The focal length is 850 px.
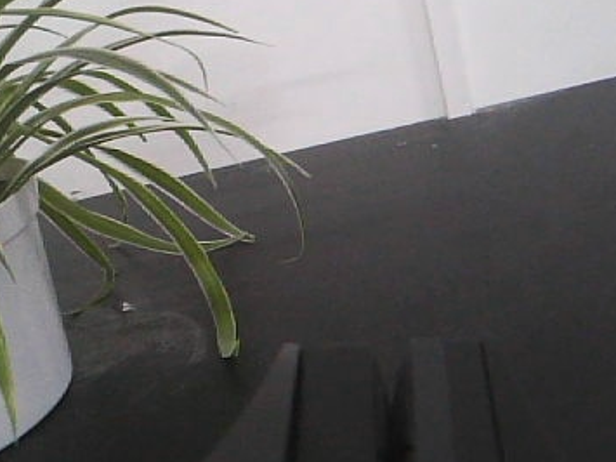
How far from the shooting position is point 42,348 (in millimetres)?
519

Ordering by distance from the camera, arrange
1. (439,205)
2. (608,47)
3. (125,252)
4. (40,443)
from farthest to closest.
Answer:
(608,47)
(125,252)
(439,205)
(40,443)

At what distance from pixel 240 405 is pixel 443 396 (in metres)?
0.392

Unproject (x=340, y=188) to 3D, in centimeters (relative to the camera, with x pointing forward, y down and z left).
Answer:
(73.9, -3.6, -2.9)

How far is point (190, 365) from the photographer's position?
53.1cm

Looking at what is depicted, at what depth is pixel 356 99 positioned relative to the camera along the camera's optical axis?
857 millimetres

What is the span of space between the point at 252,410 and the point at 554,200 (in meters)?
0.547

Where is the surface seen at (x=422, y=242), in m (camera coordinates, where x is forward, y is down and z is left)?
(0.604, 0.009, -0.082)

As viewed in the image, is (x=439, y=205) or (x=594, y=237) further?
(x=439, y=205)

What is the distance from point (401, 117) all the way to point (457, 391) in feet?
2.549

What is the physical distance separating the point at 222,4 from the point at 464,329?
1.519 feet

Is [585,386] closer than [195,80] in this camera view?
Yes

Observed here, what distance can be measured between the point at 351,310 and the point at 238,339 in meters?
0.072

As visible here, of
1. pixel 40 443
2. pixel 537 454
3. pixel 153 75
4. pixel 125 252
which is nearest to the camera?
pixel 537 454

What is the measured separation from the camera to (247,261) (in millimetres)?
649

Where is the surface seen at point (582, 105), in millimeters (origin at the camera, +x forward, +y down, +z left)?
(785, -118, -259)

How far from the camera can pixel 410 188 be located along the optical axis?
701 mm

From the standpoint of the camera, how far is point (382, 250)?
60.8cm

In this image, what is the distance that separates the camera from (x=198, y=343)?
552 mm

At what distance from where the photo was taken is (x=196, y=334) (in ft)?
1.846

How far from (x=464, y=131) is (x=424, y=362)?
0.713 metres

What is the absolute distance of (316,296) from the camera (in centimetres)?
56.9

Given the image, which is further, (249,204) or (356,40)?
(356,40)
